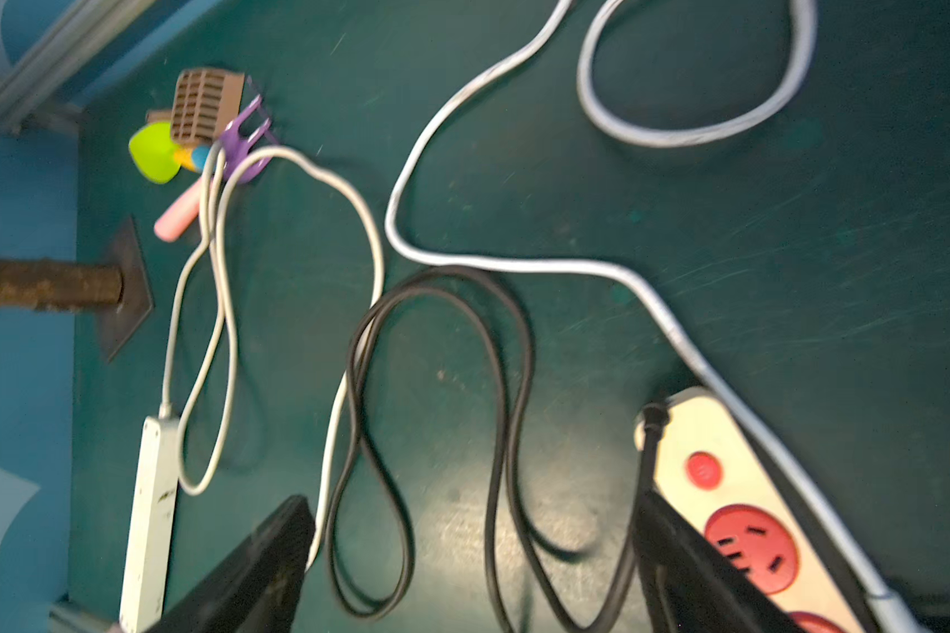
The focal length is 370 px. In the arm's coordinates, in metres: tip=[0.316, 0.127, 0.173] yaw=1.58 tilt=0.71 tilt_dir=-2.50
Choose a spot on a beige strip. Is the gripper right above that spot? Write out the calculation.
Beige strip: at (739, 495)
Spot straight below the gripper: (580, 418)
Gap right in the image ≈ 0.078 m
Gap up in the image ≈ -0.024 m
Image right, in the arm's axes = (cos(yaw), sin(yaw)) = (cos(1.58), sin(1.58)) = (-0.009, 1.000)
Image up, in the arm's axes = (-sin(yaw), cos(yaw)) = (-1.000, -0.009)
Move = gap right · image right + gap up · image up = 0.078 · (-0.009, 1.000) + (-0.024) · (-1.000, -0.009) = (0.023, 0.078) m
New position = tip + move = (0.316, 0.127) + (0.023, 0.078) = (0.339, 0.205) m
Distance to move = √(0.023² + 0.078²) = 0.081 m
Lined up (within 0.02 m)? 0.081 ≥ 0.02, so no
